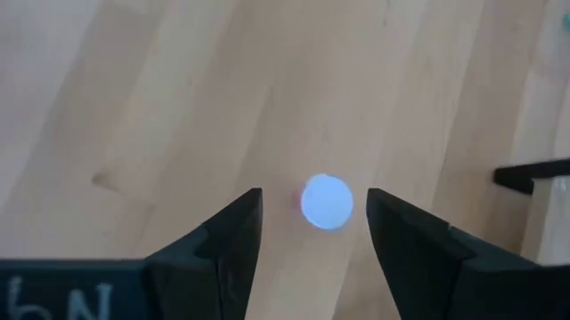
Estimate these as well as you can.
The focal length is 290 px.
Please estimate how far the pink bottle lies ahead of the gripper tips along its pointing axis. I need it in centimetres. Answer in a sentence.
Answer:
Ignoring sideways offset, the pink bottle is ahead of the fingertips along the approach axis by 3.4 centimeters.
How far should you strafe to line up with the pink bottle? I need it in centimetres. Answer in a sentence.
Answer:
Lining my fingers up with the pink bottle takes a sideways move of 1.0 centimeters right.
